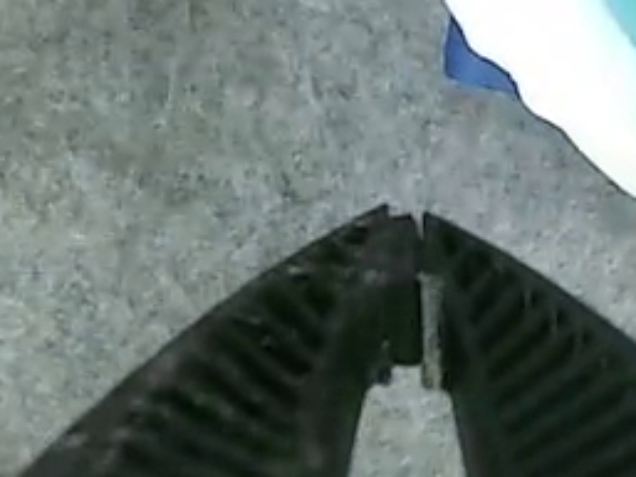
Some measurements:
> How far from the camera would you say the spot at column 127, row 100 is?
Somewhere near 282 mm.
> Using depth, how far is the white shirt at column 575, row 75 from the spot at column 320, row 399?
Looks like 158 mm.
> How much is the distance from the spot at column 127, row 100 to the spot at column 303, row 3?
Best guess: 48 mm.
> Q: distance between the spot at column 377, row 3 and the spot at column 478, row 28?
About 47 mm.
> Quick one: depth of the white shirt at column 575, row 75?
245 mm, roughly.
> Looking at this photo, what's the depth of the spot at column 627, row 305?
It's about 310 mm away.
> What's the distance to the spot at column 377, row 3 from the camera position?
The spot at column 377, row 3 sits about 282 mm away.
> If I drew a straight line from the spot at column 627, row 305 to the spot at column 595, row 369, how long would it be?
That's roughly 212 mm.
